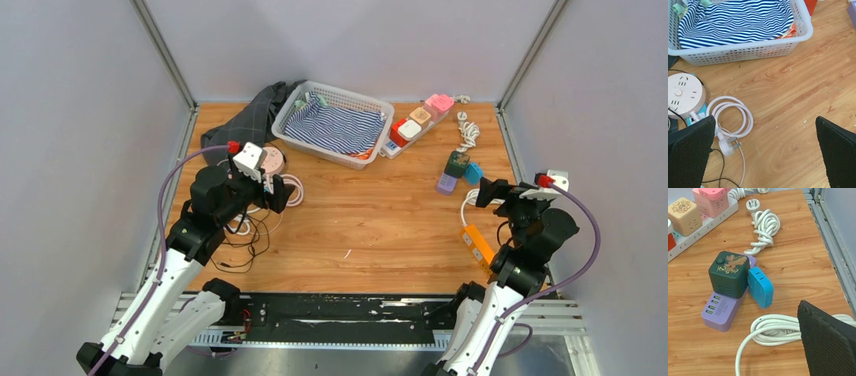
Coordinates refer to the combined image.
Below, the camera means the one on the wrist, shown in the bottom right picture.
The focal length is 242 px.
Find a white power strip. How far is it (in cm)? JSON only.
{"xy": [684, 241], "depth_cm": 54.1}
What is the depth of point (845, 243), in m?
0.553
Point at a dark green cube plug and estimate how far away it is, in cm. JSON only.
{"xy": [728, 273], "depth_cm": 39.0}
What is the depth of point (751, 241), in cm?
55.7
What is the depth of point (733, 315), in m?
0.432
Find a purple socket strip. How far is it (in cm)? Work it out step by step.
Location: (718, 311)
Endpoints: (709, 298), (736, 311)
Apparent size = √((736 - 709)² + (311 - 298)²) = 30 px
Actual size ≈ 5.6 cm
Depth = focal length · actual size / apparent size = 242 · 5.6 / 30 = 45.2 cm
